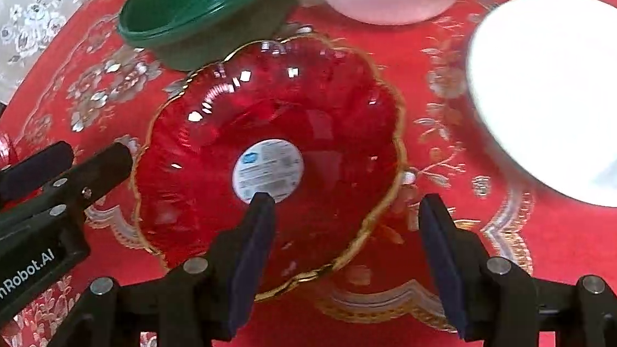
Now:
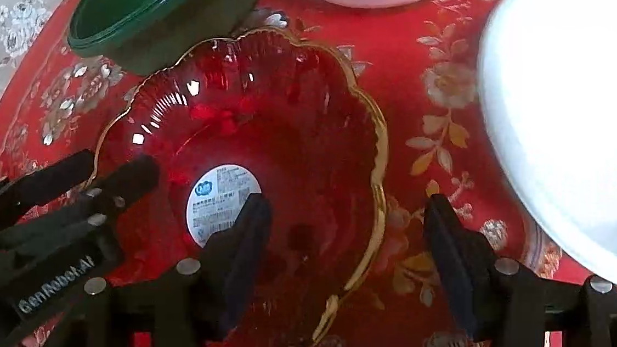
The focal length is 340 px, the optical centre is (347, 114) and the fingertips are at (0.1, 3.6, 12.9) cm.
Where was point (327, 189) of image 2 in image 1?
[354, 157]
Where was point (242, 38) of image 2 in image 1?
[286, 41]
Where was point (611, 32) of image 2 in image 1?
[571, 42]
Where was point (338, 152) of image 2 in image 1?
[363, 130]
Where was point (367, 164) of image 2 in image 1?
[388, 137]
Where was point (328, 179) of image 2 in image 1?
[355, 149]
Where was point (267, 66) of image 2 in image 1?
[310, 62]
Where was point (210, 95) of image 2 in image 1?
[258, 84]
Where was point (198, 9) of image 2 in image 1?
[244, 17]
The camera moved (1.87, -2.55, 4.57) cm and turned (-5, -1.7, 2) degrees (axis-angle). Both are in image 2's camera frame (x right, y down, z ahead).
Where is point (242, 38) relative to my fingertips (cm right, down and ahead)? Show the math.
Same point in image 1: (286, 41)
Lens distortion: too large to triangulate
Depth by eye ≈ 16.4 cm
Right of the camera ≈ -5.3 cm
Down from the camera ≈ -3.8 cm
From the fingertips = (right, down, depth) − fingertips = (-5.3, -3.8, 16.4) − (0.1, 3.6, 12.9) = (-5.4, -7.4, 3.5) cm
Between the fingers? no
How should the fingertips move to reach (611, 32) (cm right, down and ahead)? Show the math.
Same point in image 1: (571, 42)
Lens distortion: too large to triangulate
Depth by eye ≈ 11.2 cm
Right of the camera ≈ 11.6 cm
Down from the camera ≈ -3.6 cm
From the fingertips = (right, down, depth) − fingertips = (11.6, -3.6, 11.2) − (0.1, 3.6, 12.9) = (11.5, -7.2, -1.7) cm
Between the fingers? no
